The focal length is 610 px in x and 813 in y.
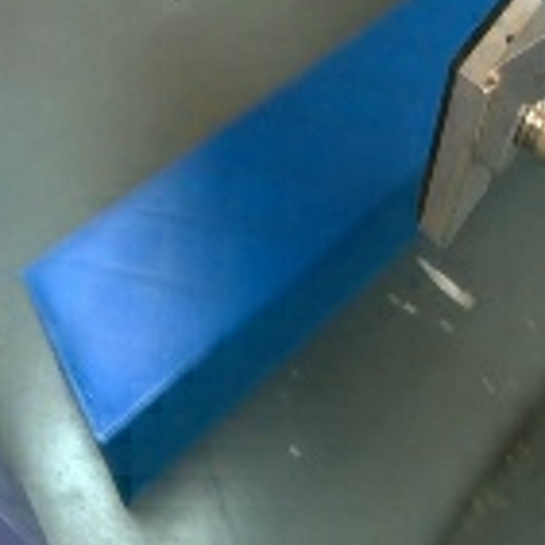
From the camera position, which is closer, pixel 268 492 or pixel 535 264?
pixel 268 492

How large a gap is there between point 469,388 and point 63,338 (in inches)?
4.33

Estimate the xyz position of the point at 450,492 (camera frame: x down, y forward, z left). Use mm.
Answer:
(43, 162, -47)

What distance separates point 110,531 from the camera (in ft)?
0.503

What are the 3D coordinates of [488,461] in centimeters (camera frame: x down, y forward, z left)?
(3.8, 16.5, -5.8)

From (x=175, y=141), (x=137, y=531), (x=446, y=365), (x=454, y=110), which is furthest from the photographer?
(x=175, y=141)

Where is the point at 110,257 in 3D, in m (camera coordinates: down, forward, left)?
(-0.003, 0.139, 0.037)

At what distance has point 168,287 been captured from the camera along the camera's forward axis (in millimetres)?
137

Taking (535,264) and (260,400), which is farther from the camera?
(535,264)

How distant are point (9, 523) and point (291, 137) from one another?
0.298 ft

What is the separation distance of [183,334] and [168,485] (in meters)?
0.040

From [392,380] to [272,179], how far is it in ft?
0.187

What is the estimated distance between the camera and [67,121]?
20.0 cm

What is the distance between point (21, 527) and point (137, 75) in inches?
4.87

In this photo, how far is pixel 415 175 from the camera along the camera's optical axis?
15.6 centimetres

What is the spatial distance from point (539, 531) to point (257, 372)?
72mm

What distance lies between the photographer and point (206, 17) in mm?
222

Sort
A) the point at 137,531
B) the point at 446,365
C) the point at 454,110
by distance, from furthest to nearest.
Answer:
the point at 446,365 > the point at 137,531 > the point at 454,110

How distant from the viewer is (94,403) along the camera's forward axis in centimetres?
12.6

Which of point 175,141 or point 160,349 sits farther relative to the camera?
point 175,141

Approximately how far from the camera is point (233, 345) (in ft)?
0.459

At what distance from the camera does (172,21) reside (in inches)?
8.66

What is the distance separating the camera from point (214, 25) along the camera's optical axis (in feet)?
0.722
